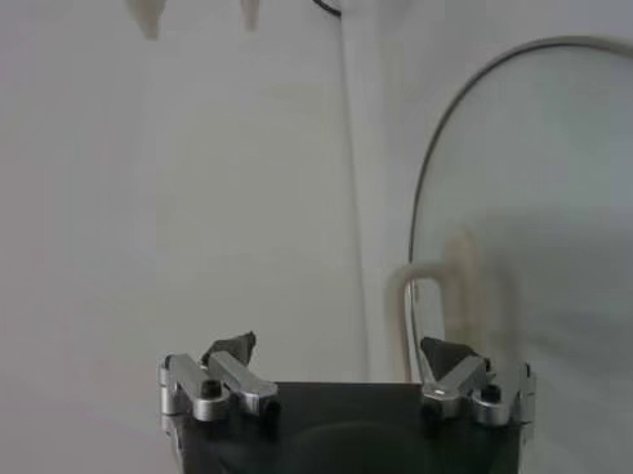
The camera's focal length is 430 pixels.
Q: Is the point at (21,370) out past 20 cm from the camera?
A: yep
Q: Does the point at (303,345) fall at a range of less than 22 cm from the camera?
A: nope
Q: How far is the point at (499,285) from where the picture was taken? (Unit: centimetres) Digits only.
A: 26.2
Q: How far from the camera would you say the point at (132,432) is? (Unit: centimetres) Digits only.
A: 51.4
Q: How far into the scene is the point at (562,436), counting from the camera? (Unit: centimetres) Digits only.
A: 19.9
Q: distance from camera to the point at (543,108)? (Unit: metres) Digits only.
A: 0.193
